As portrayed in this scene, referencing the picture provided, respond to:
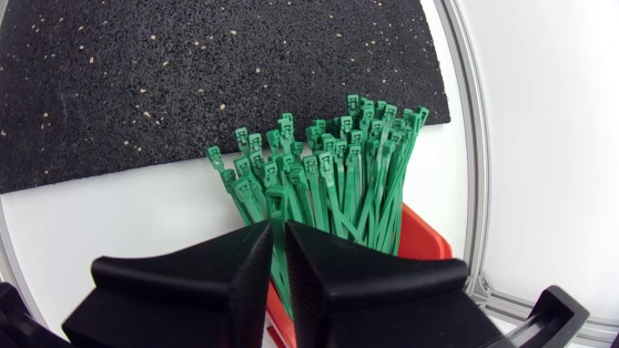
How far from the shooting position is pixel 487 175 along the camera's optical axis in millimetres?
391

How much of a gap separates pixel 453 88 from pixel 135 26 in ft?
1.538

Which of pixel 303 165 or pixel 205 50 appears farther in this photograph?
pixel 205 50

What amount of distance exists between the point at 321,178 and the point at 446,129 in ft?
1.034

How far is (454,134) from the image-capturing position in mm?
382

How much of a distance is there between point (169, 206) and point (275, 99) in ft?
0.439

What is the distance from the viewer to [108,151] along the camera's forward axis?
0.154 meters

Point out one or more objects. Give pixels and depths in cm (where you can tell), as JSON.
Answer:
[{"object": "single green tie", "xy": [278, 262]}, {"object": "red box", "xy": [426, 237], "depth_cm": 19.3}]

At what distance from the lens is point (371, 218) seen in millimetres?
179

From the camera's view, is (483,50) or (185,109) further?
(483,50)

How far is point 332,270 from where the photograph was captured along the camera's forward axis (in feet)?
0.162

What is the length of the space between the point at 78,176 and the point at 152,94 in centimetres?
9.6

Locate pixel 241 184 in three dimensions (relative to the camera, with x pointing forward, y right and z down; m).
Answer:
(0.133, -0.037, 0.006)

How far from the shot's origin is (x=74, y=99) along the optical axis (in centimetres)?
13.3

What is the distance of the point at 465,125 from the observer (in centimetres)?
40.0

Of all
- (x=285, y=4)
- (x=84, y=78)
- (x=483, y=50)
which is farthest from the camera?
(x=483, y=50)

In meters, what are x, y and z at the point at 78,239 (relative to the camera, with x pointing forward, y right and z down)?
(0.148, -0.202, 0.064)

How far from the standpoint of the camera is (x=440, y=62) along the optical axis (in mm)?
362
